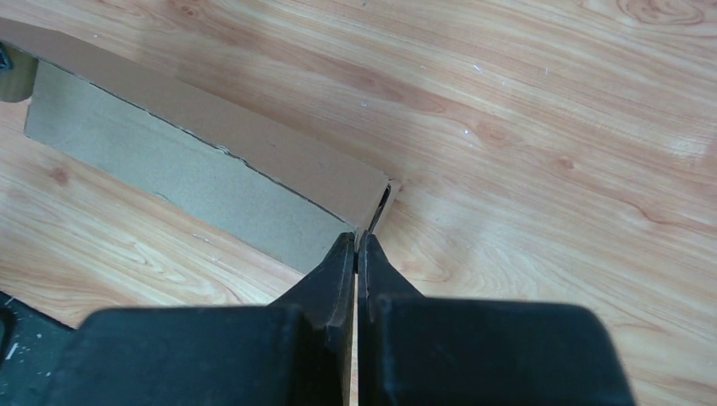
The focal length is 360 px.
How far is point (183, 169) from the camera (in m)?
0.164
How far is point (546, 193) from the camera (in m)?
0.225
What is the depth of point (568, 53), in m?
0.217
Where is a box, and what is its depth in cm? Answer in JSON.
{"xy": [245, 172], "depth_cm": 15.9}
